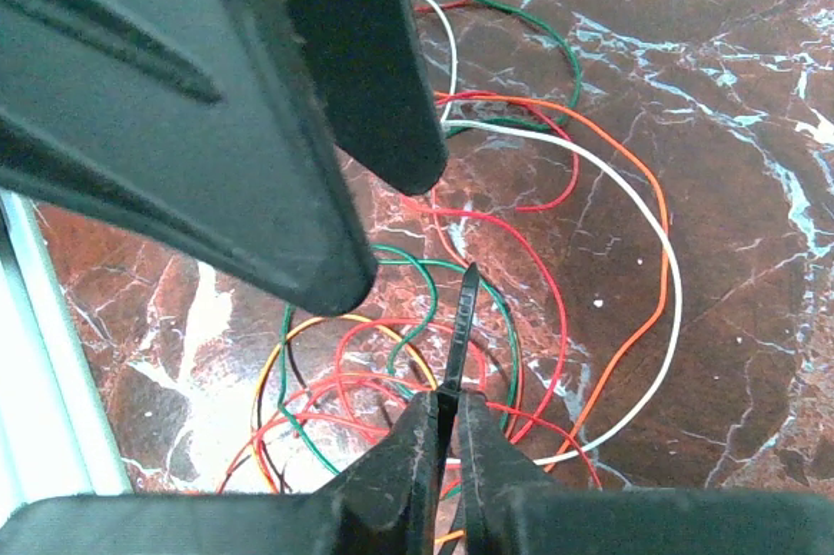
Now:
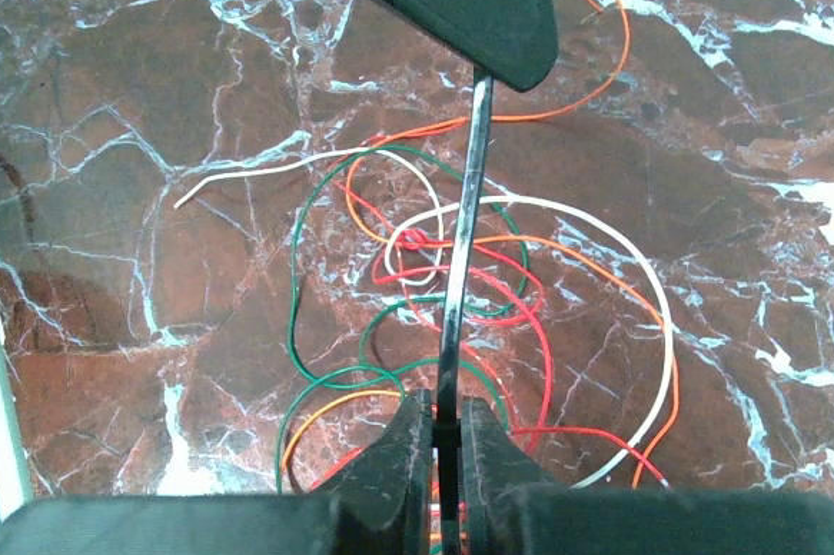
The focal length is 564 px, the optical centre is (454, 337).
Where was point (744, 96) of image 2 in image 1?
out of view
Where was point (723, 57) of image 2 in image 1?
out of view
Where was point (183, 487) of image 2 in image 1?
[213, 306]
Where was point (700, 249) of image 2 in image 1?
[730, 30]
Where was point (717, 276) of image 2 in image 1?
[749, 56]
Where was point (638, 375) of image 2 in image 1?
[666, 161]
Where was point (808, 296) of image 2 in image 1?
out of view
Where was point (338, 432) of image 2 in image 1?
hidden
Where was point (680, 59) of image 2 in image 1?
out of view
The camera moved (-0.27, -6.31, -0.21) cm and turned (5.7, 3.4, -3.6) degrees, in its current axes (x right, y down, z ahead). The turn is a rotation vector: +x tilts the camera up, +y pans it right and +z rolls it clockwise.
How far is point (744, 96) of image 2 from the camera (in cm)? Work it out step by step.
In image 1: out of view, so can't triangulate
Estimated depth ≈ 30.9 cm
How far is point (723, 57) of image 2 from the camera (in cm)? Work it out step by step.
In image 1: out of view, so can't triangulate
Estimated depth ≈ 32.0 cm
